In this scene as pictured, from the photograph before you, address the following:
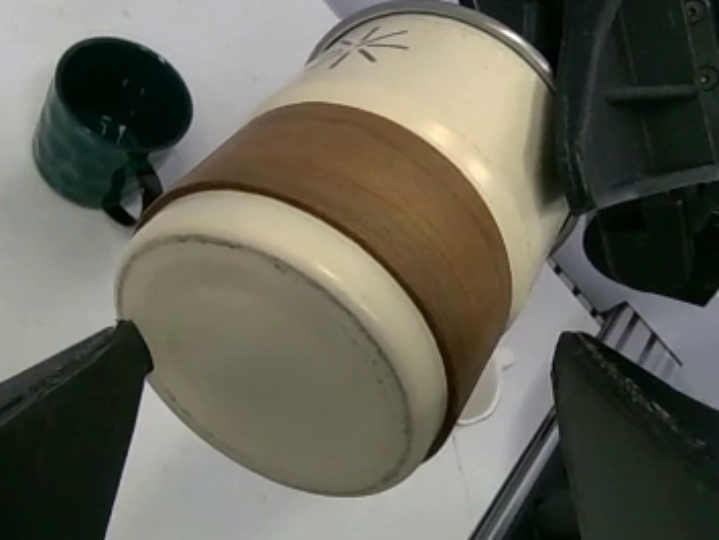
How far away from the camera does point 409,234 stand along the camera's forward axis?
124mm

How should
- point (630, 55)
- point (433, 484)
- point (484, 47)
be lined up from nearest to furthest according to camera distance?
point (484, 47)
point (630, 55)
point (433, 484)

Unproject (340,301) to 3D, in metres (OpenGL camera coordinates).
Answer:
(-0.003, -0.005, -0.118)

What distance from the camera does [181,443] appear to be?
52.1 cm

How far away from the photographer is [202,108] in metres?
0.648

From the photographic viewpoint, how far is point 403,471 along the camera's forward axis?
5.38 inches

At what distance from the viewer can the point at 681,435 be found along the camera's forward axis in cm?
9.4

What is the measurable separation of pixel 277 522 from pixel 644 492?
46.2cm

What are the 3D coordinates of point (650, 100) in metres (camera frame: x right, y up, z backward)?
(0.074, 0.043, -0.197)

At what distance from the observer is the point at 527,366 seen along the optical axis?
28.44 inches

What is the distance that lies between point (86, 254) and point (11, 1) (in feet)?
0.701

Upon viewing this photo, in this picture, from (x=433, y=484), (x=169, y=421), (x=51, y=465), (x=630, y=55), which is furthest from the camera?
(x=433, y=484)

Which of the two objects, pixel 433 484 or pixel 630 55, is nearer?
pixel 630 55

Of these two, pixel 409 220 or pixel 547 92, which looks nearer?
pixel 409 220

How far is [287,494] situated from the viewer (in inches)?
21.44

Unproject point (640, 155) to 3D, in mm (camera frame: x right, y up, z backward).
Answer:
(71, 29, -198)

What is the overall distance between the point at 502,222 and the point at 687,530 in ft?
0.214

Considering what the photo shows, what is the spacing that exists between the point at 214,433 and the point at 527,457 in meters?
0.563

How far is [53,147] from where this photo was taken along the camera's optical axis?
512 millimetres

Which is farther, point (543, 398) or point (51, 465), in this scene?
point (543, 398)

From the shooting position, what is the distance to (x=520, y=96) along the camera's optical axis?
6.23 inches

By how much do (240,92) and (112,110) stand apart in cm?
14.1

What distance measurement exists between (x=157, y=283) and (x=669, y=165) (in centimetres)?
13.6
